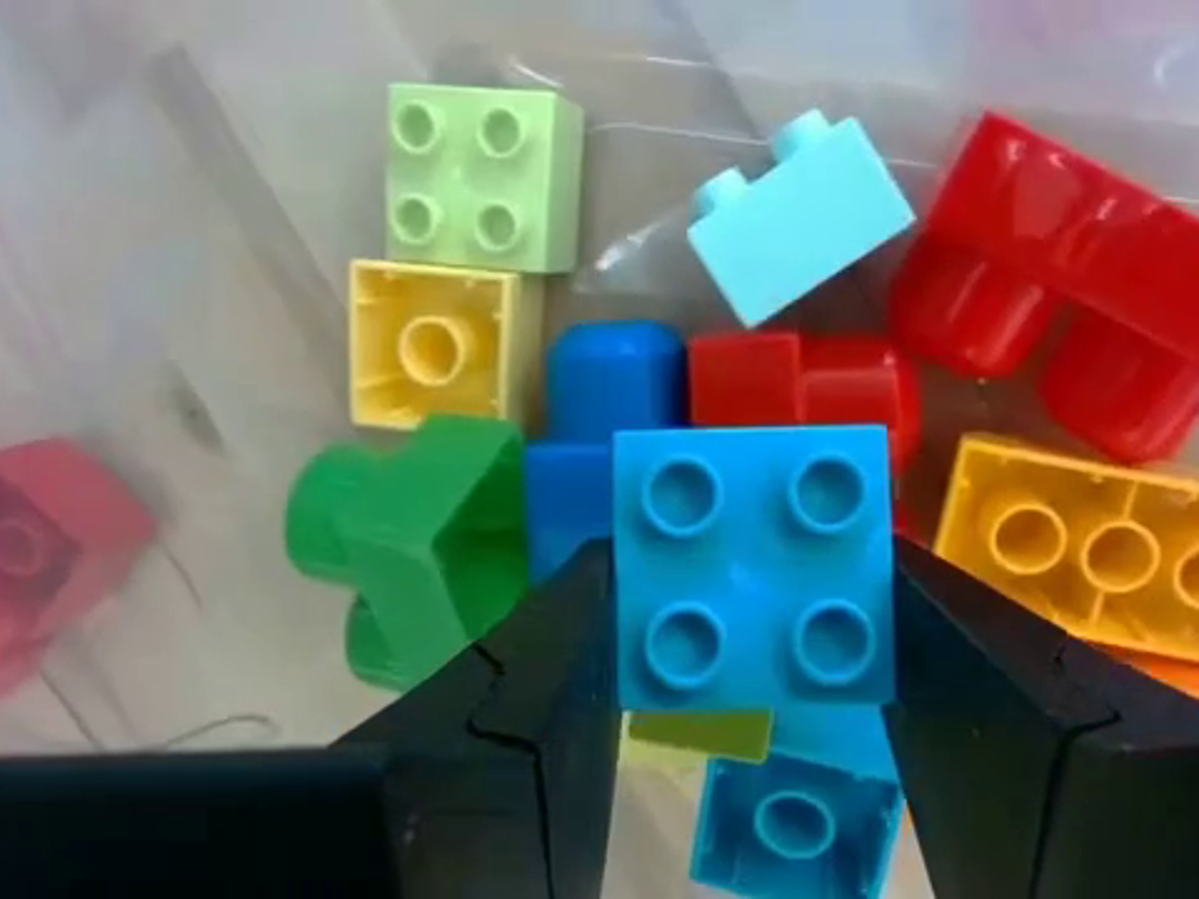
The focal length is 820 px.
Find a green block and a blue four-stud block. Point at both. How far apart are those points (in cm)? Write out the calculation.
Green block: pixel (483, 141), depth ≈ 14.2 cm
Blue four-stud block: pixel (795, 820), depth ≈ 13.4 cm
Offset in the image plane ≈ 12.7 cm
Depth offset = 14.2 − 13.4 = 0.8 cm
Distance = √(offset in the image plane² + depth offset²) = √(12.7² + 0.8²) = 12.7 cm
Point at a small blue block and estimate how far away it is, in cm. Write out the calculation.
Location: (750, 503)
Edge pixels: (750, 427), (756, 707)
Span in pixels = √((756 − 750)² + (707 − 427)²) = 280 px
Real span ≈ 3.2 cm
Depth = focal length × real span / span in pixels = 820 × 3.2 / 280 = 9.4 cm
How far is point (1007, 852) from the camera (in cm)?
6.8
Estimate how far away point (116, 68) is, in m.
0.174
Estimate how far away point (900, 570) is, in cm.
9.3
